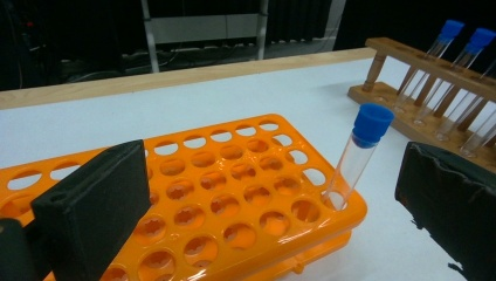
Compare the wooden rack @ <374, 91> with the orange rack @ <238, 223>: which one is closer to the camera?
the orange rack
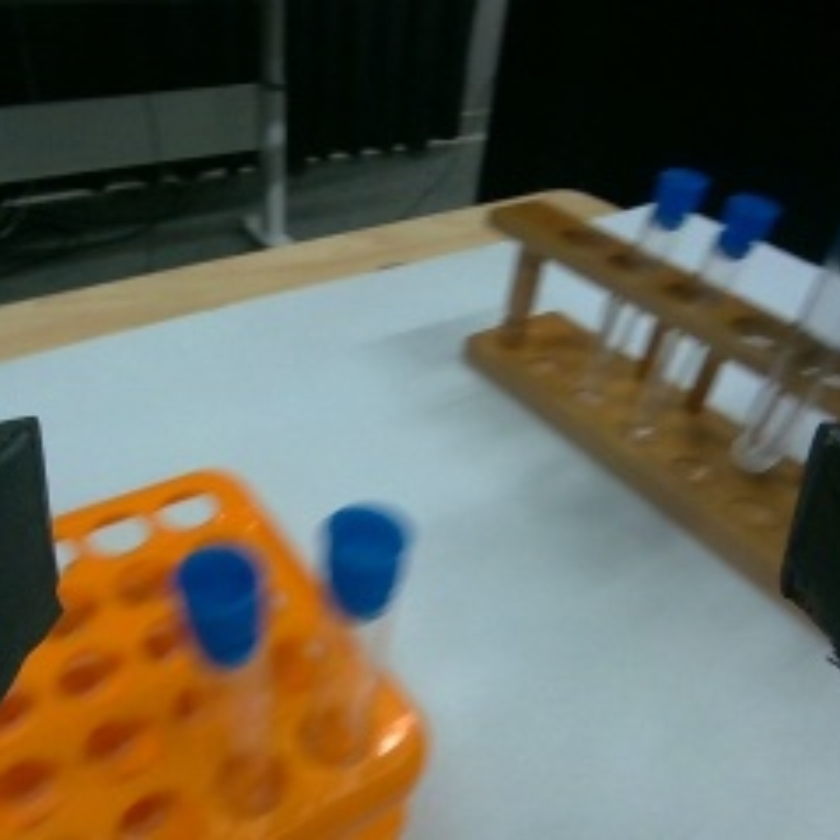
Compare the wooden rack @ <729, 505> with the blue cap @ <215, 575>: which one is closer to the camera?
the blue cap
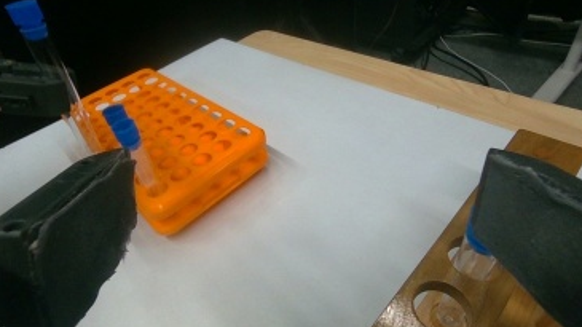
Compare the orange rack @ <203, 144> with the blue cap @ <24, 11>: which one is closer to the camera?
the blue cap
